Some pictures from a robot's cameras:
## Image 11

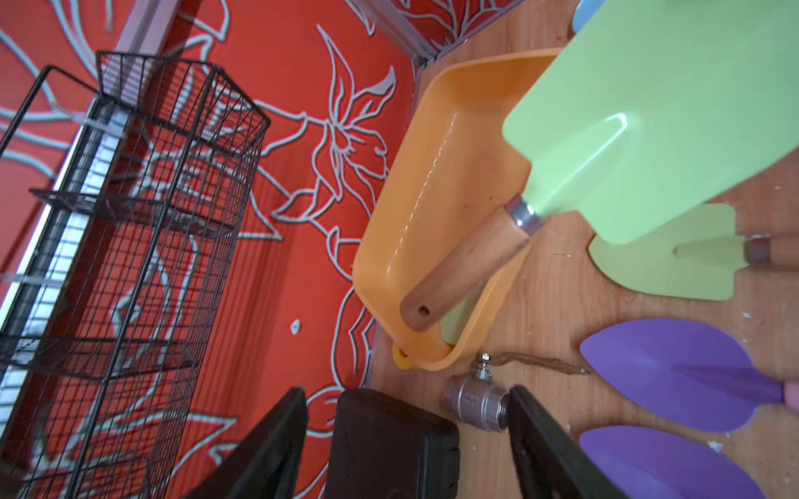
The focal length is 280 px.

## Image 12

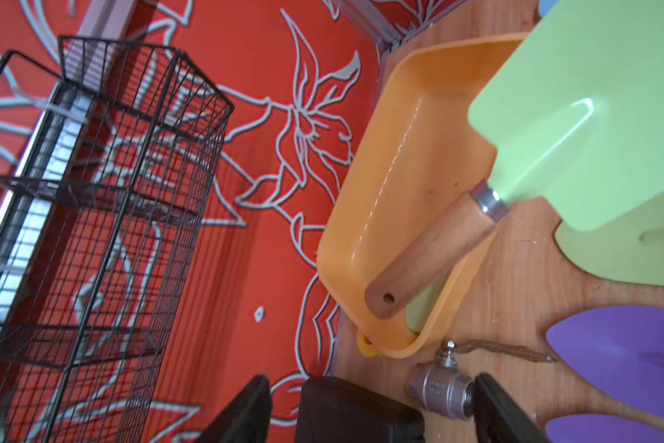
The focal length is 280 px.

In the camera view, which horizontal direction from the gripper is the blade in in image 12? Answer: Right.
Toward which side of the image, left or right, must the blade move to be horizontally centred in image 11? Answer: Left.
